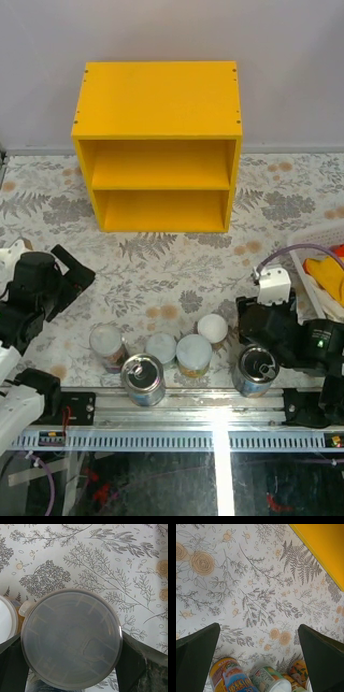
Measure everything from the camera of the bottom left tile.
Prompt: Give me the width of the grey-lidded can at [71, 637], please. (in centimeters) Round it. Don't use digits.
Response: Seven centimetres.

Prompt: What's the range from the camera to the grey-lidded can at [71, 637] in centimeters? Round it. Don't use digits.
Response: Eleven centimetres.

